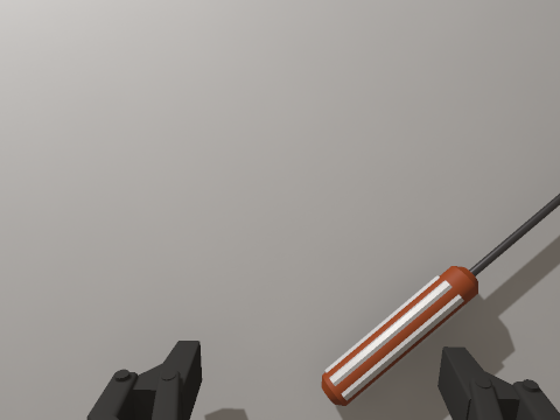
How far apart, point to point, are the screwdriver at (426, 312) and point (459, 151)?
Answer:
Somewhere around 0.069 meters.
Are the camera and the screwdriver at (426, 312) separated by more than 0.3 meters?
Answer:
Nope.
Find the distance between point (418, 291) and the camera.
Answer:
Estimated at 0.185 meters.
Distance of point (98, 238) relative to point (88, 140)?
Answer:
That's roughly 0.042 meters.
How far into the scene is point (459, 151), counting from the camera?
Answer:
It's 0.190 meters away.
